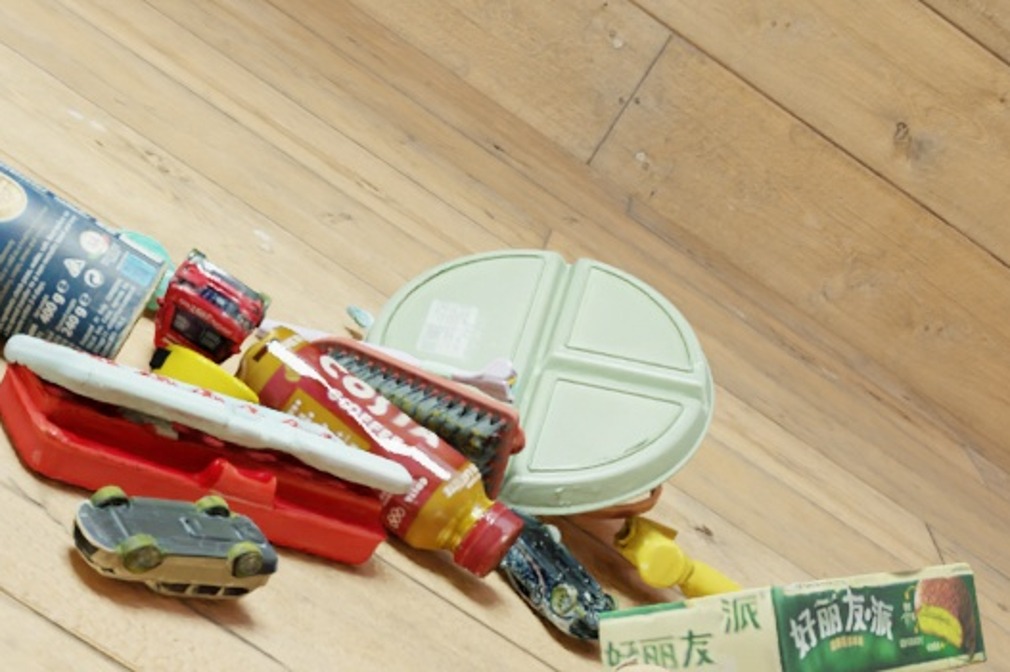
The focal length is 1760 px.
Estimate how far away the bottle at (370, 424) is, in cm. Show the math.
Edges: (240, 352), (508, 551)
Actual size across the view ≈ 18.2 cm
Size in the image = √((508 − 240)² + (551 − 352)²) = 334 px
Distance from the camera = focal length × actual size ÷ size in the image = 1760 × 18.2 ÷ 334 = 95.9 cm
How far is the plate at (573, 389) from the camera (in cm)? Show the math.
Edges: (447, 261), (650, 497)
Actual size across the view ≈ 19.6 cm
Size in the image = √((650 − 447)² + (497 − 261)²) = 311 px
Distance from the camera = focal length × actual size ÷ size in the image = 1760 × 19.6 ÷ 311 = 110.9 cm
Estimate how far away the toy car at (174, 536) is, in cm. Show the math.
Edges: (73, 537), (278, 555)
Actual size across the view ≈ 8.8 cm
Size in the image = √((278 − 73)² + (555 − 537)²) = 206 px
Distance from the camera = focal length × actual size ÷ size in the image = 1760 × 8.8 ÷ 206 = 75.2 cm
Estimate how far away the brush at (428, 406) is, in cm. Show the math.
Edges: (311, 340), (497, 496)
Actual size across the view ≈ 14.1 cm
Size in the image = √((497 − 311)² + (496 − 340)²) = 243 px
Distance from the camera = focal length × actual size ÷ size in the image = 1760 × 14.1 ÷ 243 = 102.1 cm
